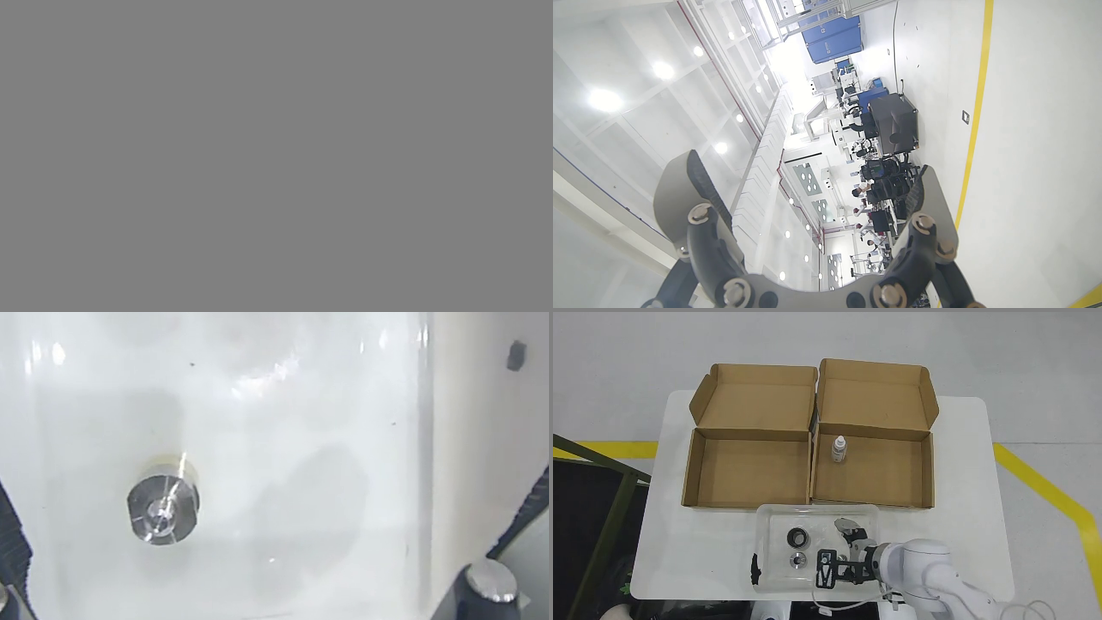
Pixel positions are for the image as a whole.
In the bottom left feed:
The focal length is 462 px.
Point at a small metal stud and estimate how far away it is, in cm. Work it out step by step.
Location: (162, 510)
Edge pixels: (151, 468), (175, 543)
Size in pixels = sqrt((175 - 151)**2 + (543 - 468)**2) = 79 px
Actual size ~ 2.6 cm
Depth = focal length * actual size / size in pixels = 462 * 2.6 / 79 = 15.2 cm
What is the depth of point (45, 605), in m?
0.197
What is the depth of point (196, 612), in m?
0.207
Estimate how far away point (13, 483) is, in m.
0.188
